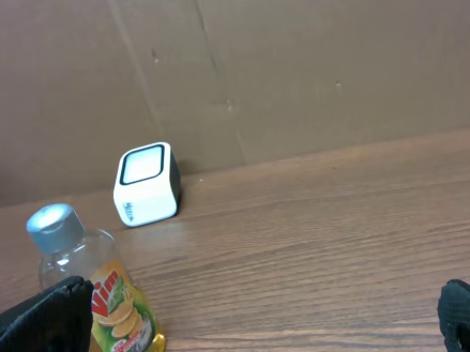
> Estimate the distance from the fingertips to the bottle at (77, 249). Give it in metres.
Looks like 0.218m.
